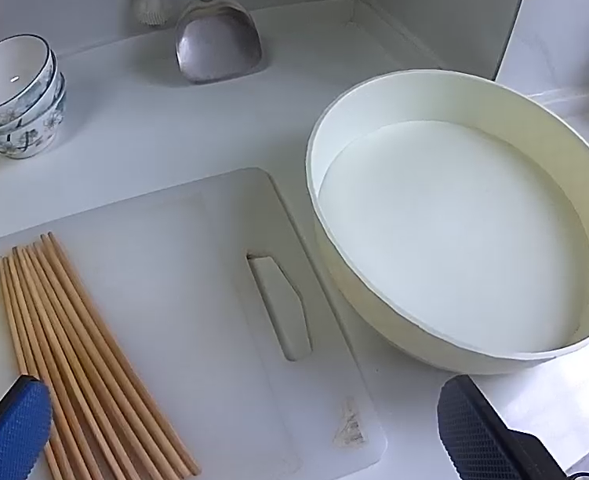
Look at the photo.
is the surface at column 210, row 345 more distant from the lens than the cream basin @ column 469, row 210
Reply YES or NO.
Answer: NO
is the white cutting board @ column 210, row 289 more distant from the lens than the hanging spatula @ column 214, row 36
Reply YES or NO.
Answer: NO
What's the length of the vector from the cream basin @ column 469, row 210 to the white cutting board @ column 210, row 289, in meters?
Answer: About 0.232 m
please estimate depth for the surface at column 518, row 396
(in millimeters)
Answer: About 332 mm
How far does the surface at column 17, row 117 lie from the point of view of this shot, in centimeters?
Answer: About 38.9 cm
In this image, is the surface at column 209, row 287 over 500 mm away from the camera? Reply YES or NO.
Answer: NO
